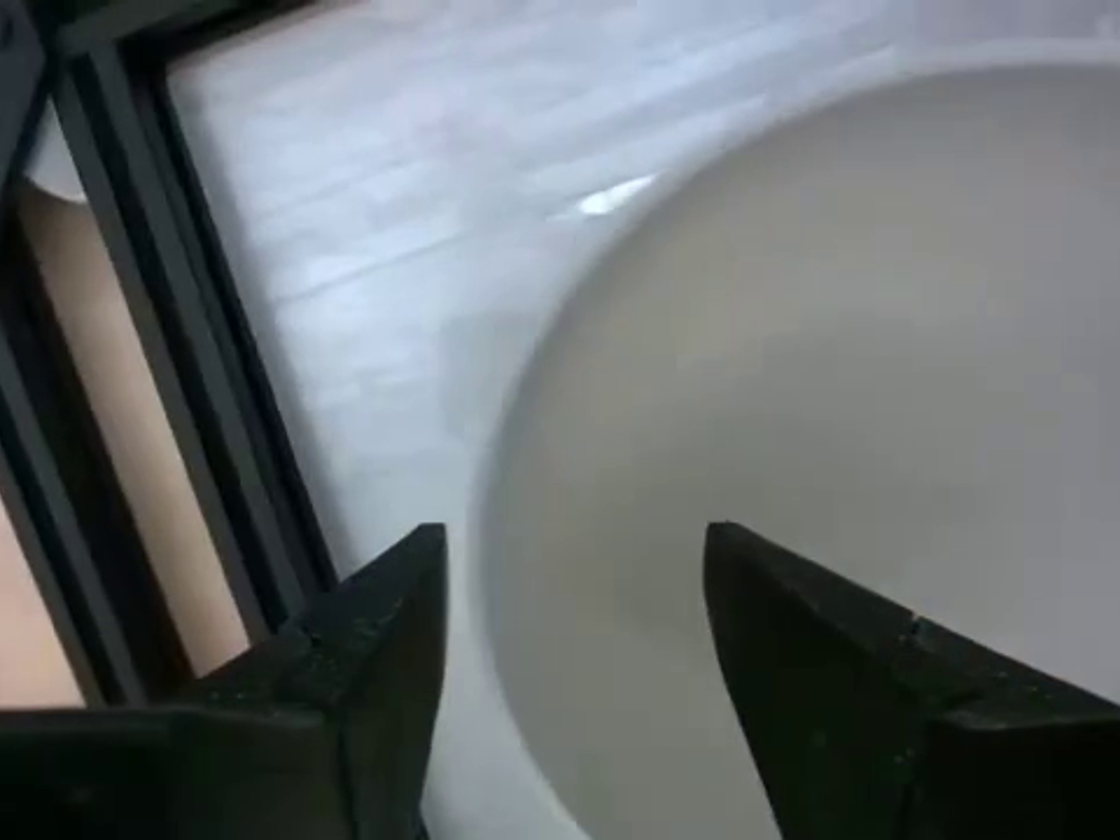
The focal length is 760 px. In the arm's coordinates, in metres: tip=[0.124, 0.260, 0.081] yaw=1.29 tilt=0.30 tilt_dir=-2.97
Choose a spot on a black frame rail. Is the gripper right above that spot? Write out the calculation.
Black frame rail: at (199, 400)
Going straight down, the gripper lands at: (594, 473)
Error right in the picture ≈ -0.100 m
Error up in the picture ≈ 0.019 m
Picture right, in the arm's axes = (cos(yaw), sin(yaw)) = (cos(1.29), sin(1.29)) = (0.277, 0.961)
Picture up, in the arm's axes = (-sin(yaw), cos(yaw)) = (-0.961, 0.277)
Move = error right · picture right + error up · picture up = -0.100 · (0.277, 0.961) + 0.019 · (-0.961, 0.277) = (-0.046, -0.091) m
New position = tip + move = (0.124, 0.260) + (-0.046, -0.091) = (0.078, 0.169) m
Distance to move = √((-0.046)² + (-0.091)²) = 0.102 m
Lined up (within 0.02 m)? 0.102 ≥ 0.02, so no
